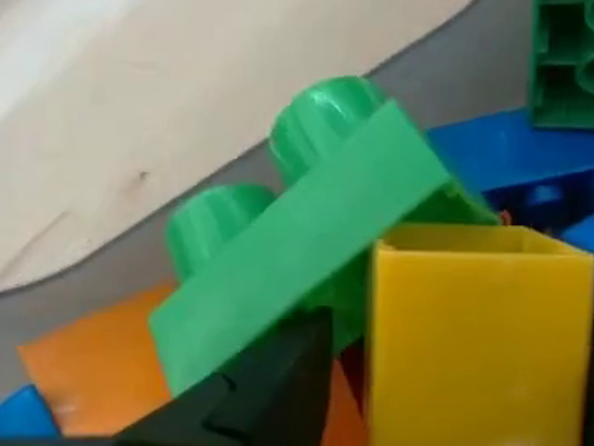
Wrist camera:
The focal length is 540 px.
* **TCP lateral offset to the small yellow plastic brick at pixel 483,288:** right: 0.5 cm
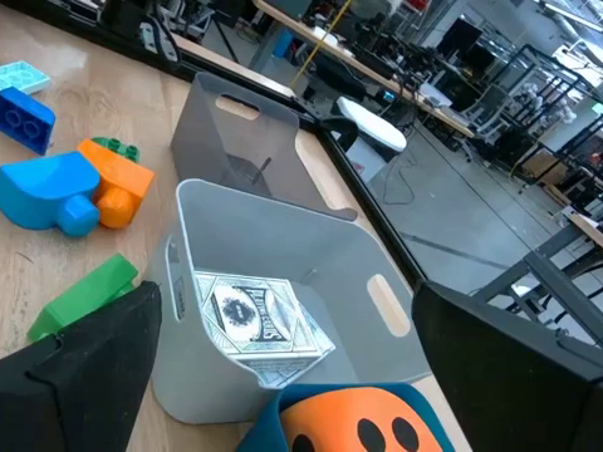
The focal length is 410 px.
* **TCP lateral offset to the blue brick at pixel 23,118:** left: 18.9 cm
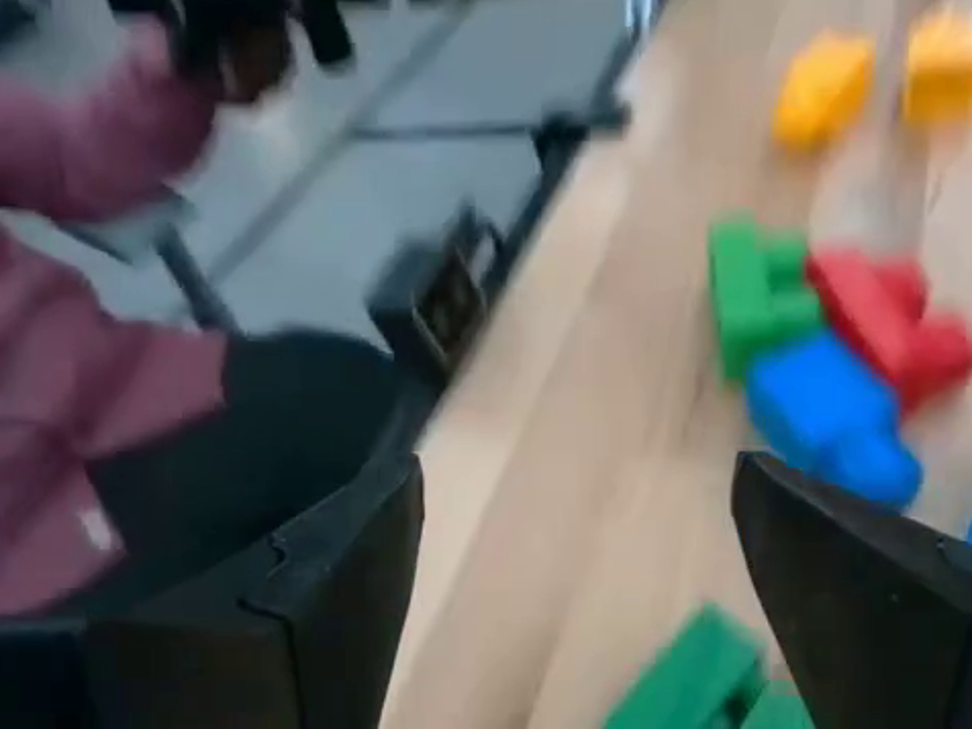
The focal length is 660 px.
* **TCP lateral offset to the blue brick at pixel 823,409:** right: 8.9 cm
